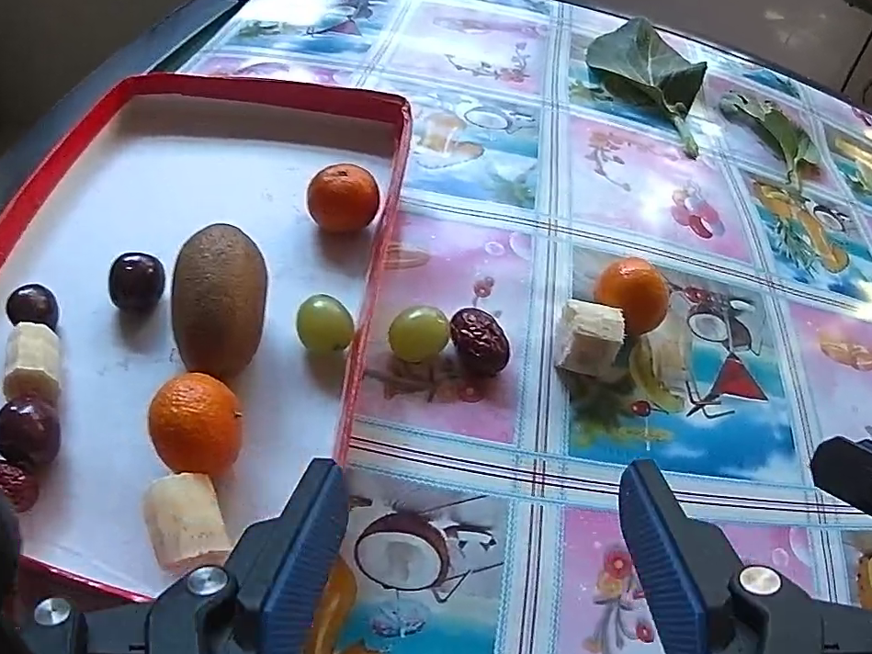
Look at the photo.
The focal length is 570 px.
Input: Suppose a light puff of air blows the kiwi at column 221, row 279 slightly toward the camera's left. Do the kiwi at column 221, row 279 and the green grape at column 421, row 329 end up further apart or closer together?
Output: further apart
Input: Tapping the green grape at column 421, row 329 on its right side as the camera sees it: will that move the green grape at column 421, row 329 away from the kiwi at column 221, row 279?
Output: no
